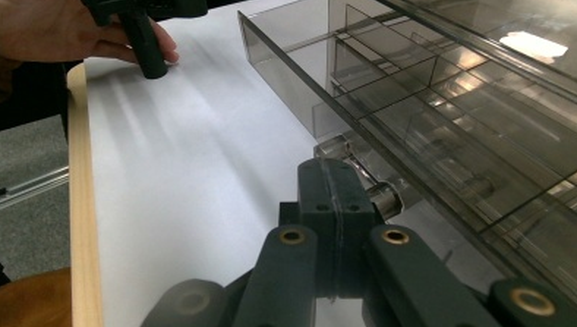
Is the spot at column 154, row 101 farther from the camera than the spot at column 239, row 50?
Answer: No
farther from camera: the spot at column 57, row 167 than the spot at column 82, row 264?
Answer: Yes
Quick one: the spot at column 286, row 191 or the spot at column 173, row 79, which is farther out from the camera?
Answer: spot at column 173, row 79
Work out how far the spot at column 341, row 170 is from the camera's viewpoint. [m] Digits only.
Answer: 0.096
Estimate the real-world distance between the spot at column 57, row 167 and the spot at column 173, row 79. [m] Digits only.
Answer: 1.273
